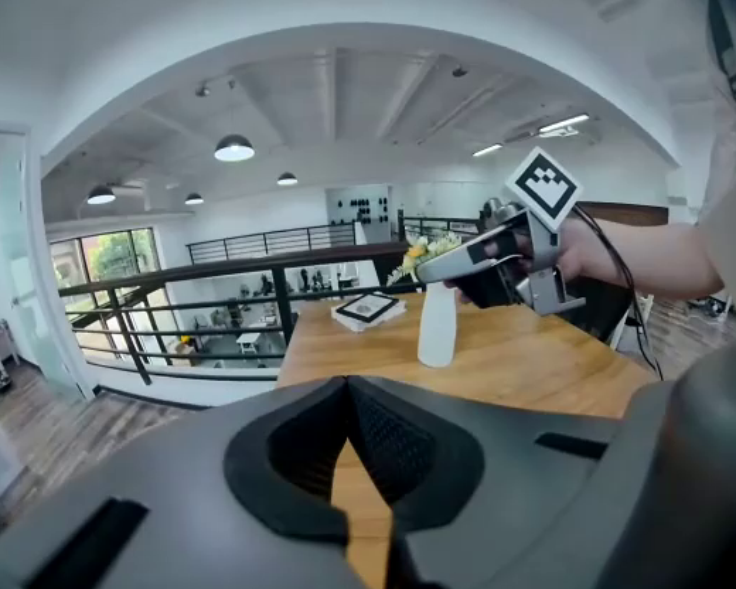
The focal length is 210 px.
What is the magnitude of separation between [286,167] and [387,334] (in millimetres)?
6919

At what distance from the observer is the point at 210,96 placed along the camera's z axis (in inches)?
87.29

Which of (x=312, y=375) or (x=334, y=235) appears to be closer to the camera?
(x=312, y=375)

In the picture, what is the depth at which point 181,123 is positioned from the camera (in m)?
2.490

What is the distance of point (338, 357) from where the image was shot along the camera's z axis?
663 millimetres

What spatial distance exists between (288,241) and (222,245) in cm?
244.1

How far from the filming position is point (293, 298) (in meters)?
1.127

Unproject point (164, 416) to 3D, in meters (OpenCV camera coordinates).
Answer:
(-1.400, 0.915, 1.025)

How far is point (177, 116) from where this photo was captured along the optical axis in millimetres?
2276

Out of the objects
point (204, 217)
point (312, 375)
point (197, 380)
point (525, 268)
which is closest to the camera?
point (525, 268)

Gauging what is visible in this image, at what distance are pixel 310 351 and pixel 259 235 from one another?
7191mm

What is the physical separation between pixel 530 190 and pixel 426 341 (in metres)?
0.470

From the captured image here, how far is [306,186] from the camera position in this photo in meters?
6.118

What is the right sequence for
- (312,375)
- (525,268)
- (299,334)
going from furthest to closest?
(299,334), (312,375), (525,268)

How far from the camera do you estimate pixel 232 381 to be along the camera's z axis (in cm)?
124.9

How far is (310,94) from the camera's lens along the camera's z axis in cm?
327.7

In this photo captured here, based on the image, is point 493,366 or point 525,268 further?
point 493,366

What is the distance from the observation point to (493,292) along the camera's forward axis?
27.0 centimetres

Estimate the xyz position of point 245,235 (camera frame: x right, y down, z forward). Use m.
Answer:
(-4.190, -2.005, 6.461)

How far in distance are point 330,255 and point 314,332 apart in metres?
0.452

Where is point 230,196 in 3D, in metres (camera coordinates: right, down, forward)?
(-4.354, -3.125, 5.554)

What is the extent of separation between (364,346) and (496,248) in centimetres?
55.5

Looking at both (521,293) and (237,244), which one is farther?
(237,244)
